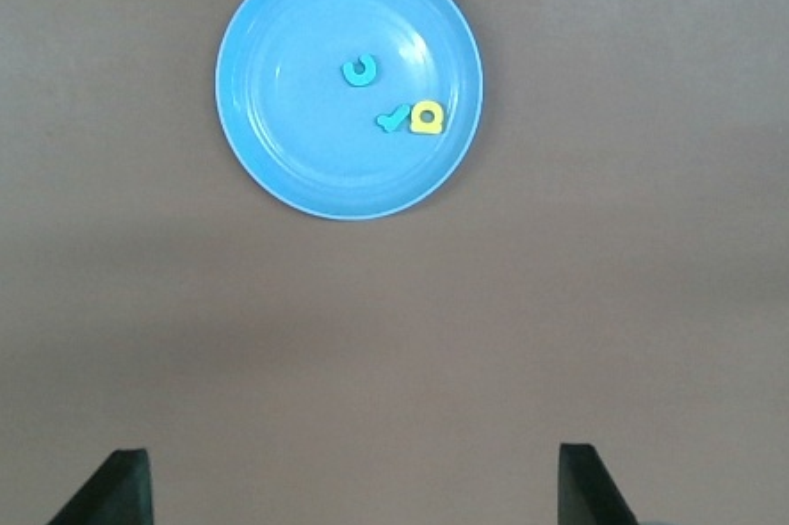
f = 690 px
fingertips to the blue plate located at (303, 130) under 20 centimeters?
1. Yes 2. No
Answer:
2
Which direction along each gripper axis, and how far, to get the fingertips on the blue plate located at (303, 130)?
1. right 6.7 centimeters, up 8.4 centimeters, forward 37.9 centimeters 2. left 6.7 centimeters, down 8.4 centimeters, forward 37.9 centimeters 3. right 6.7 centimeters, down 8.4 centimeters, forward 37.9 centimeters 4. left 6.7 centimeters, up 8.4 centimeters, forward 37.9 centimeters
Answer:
4
